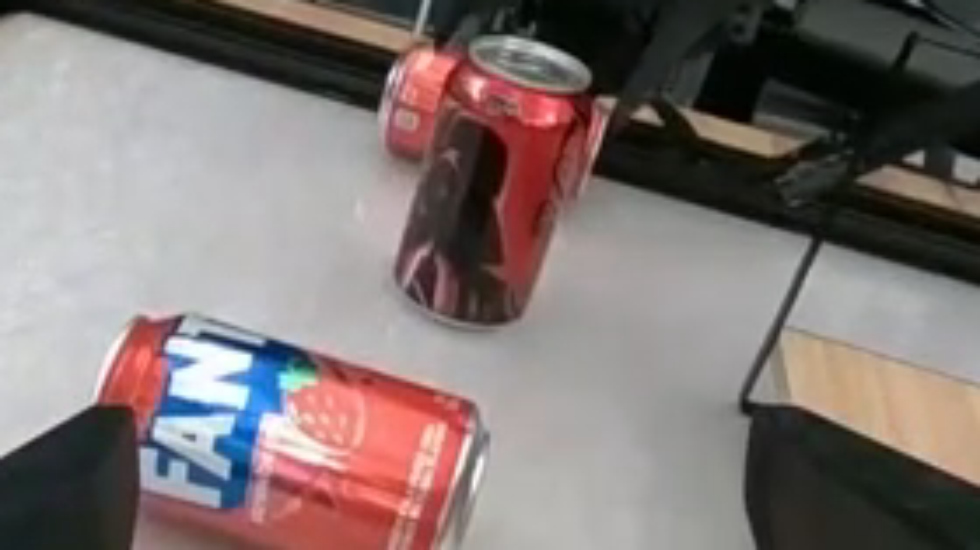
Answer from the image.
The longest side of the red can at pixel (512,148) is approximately 13 centimeters.
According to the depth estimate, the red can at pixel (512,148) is 47 centimeters from the camera.
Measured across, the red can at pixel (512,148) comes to 6 centimeters.
